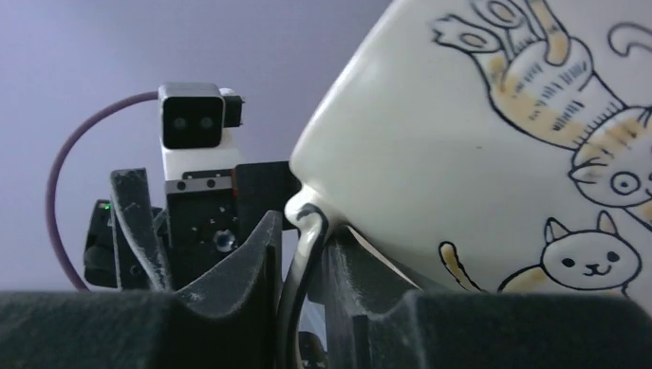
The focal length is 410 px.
1. Looking at this photo, what's the depth of the spot at pixel (630, 208)? Report lengths in centimetres.
Looks like 10.7 cm.
2. Which is closer to where the photo was taken from, the spot at pixel (480, 32) or the spot at pixel (147, 15)?
That would be the spot at pixel (480, 32).
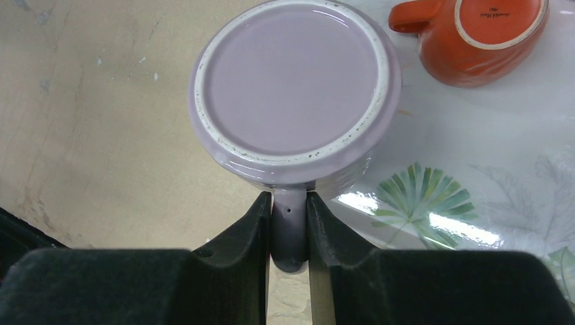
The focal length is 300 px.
3. Looking at this photo, what's the depth of the spot at pixel (186, 308)? Report lengths in centimetres.
Looks like 3.3 cm.
4. Which is closer to where the photo was taken from, the spot at pixel (375, 191) or the spot at pixel (299, 280)?
That would be the spot at pixel (375, 191).
